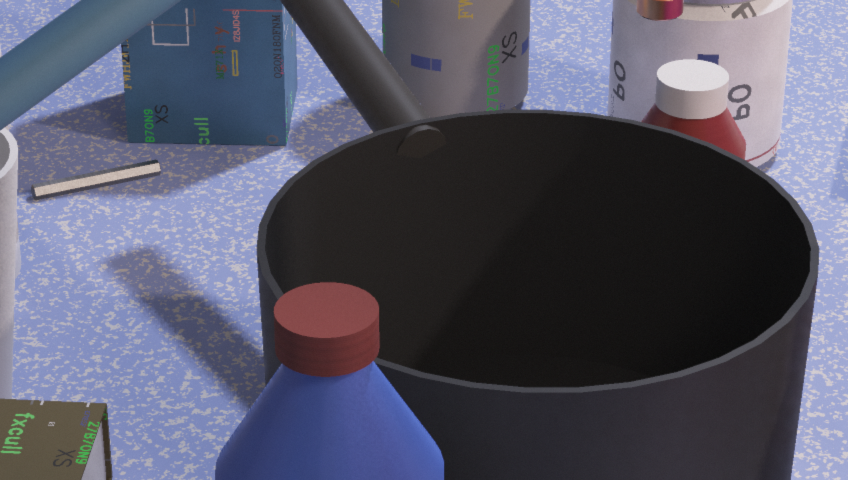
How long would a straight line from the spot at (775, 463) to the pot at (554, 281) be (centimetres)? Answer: About 16.2 cm
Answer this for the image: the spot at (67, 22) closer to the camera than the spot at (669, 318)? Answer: Yes
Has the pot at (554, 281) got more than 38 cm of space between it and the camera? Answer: Yes
